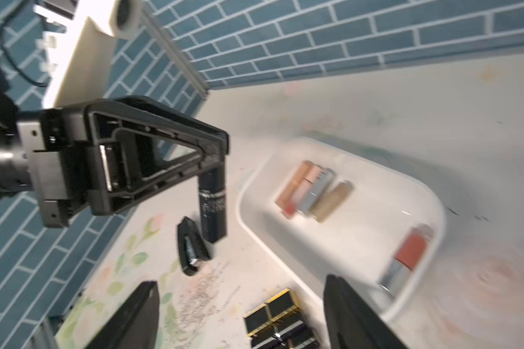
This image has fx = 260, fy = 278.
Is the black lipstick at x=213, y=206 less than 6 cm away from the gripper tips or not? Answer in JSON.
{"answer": false}
